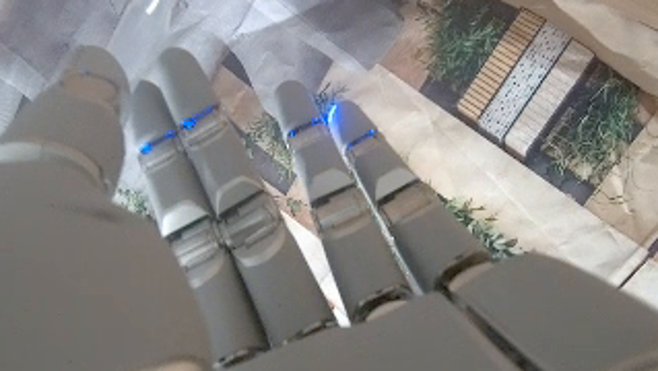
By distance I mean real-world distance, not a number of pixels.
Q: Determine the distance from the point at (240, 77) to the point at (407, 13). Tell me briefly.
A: Somewhere around 23.3 cm.
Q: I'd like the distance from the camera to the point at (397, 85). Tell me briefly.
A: 53.8 cm or so.
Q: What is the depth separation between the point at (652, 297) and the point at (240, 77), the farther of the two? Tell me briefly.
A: by 15.5 cm
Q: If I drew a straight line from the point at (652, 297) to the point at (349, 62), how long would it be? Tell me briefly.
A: Roughly 38.9 cm.
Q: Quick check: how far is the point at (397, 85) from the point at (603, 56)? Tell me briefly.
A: About 20.8 cm, straight-line.
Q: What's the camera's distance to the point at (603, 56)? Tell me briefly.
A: I'd say 50.1 cm.
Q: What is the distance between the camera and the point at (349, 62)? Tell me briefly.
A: 55.5 cm, roughly.
